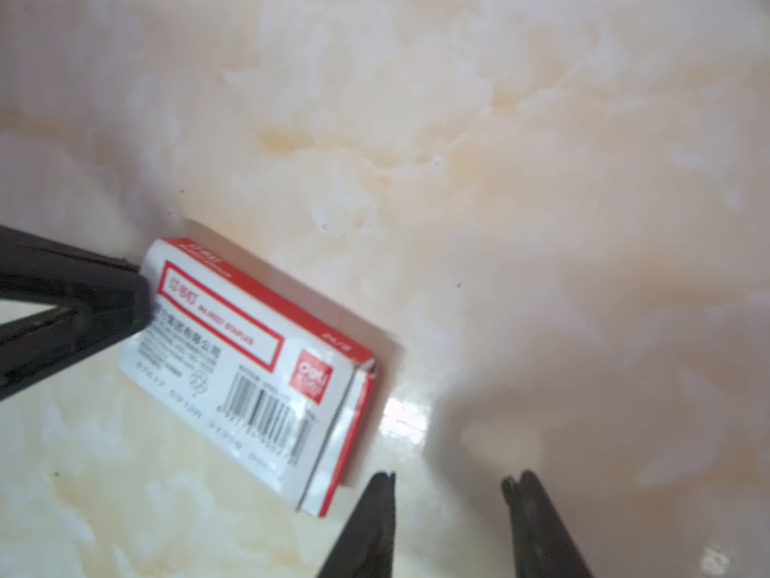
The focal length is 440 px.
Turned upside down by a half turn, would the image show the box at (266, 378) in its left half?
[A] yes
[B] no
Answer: B
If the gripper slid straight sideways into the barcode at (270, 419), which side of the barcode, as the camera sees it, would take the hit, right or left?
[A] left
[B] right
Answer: B
